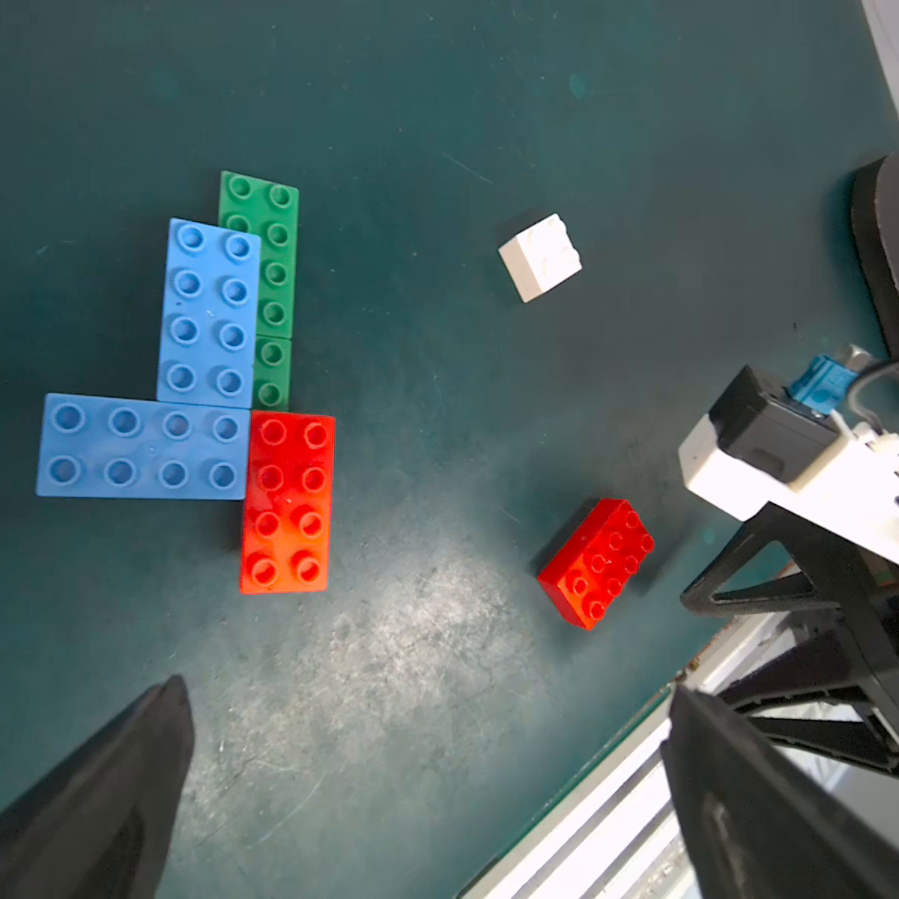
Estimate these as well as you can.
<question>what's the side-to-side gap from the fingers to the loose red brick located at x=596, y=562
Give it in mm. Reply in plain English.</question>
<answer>I'd say 88 millimeters right.</answer>
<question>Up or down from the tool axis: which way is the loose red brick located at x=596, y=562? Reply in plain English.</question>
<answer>Go down.</answer>
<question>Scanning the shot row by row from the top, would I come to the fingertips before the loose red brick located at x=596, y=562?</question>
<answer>No.</answer>
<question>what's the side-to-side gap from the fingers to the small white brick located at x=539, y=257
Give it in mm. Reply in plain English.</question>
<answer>I'd say 58 millimeters right.</answer>
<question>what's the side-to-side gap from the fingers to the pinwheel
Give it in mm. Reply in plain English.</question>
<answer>I'd say 77 millimeters left.</answer>
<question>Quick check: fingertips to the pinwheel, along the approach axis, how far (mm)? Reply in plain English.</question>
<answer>Still 106 millimeters.</answer>
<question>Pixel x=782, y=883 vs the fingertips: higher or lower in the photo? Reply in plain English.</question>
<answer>In the photo, pixel x=782, y=883 appears lower than the fingertips.</answer>
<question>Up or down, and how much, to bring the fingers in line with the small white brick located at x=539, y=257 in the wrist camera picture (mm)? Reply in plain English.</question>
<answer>48 millimeters up in the wrist view.</answer>
